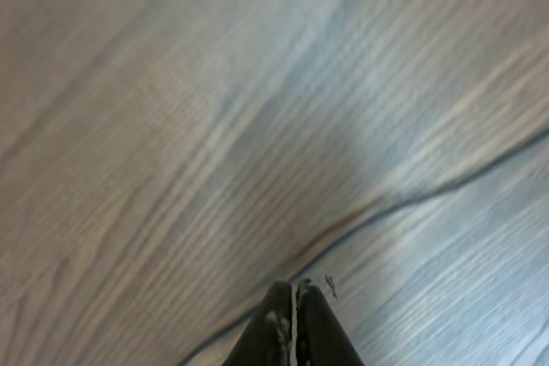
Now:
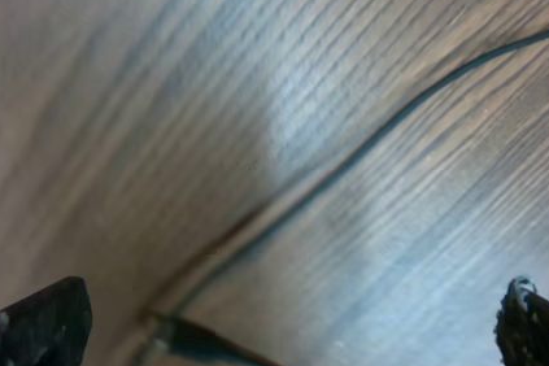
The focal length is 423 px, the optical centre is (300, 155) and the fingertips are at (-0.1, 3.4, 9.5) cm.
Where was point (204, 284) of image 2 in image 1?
[194, 352]
